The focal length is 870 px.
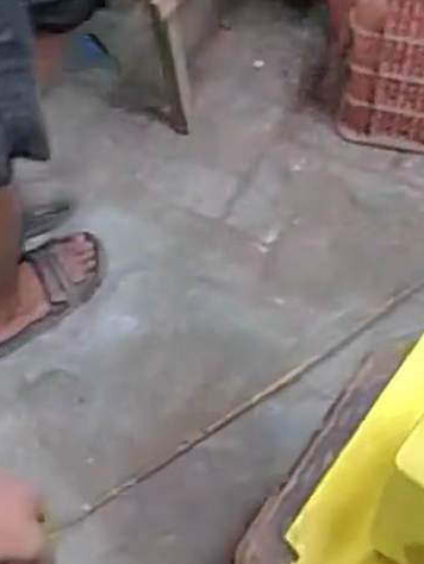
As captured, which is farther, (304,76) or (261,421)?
(304,76)

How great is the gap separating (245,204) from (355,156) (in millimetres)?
227

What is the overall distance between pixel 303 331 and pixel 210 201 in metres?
0.285

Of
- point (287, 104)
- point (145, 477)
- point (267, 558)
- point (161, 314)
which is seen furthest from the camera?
point (287, 104)

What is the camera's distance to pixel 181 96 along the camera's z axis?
1.660 meters

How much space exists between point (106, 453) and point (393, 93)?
2.472ft

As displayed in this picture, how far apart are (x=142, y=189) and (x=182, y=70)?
26.5cm

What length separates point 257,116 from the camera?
162.9 cm

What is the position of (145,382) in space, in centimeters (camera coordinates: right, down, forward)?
(-10.4, 16.0, 139.1)

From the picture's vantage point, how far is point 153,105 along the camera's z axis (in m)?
1.663

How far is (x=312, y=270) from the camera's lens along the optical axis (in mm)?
1461

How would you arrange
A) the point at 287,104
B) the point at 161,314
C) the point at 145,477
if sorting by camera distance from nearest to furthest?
1. the point at 145,477
2. the point at 161,314
3. the point at 287,104

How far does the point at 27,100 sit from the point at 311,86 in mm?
781

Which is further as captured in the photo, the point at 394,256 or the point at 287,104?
the point at 287,104

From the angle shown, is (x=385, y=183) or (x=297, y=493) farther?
(x=385, y=183)

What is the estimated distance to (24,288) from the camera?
1395 millimetres

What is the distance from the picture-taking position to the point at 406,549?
28.42 inches

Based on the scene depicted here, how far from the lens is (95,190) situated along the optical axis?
1.482 meters

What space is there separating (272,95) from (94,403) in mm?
667

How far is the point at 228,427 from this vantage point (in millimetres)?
1338

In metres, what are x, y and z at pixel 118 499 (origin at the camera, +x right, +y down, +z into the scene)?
(-0.137, 0.320, 1.289)

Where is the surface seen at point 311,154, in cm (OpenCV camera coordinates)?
(18.2, -23.2, 158.9)

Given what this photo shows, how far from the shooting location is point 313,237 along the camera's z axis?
1.485 meters
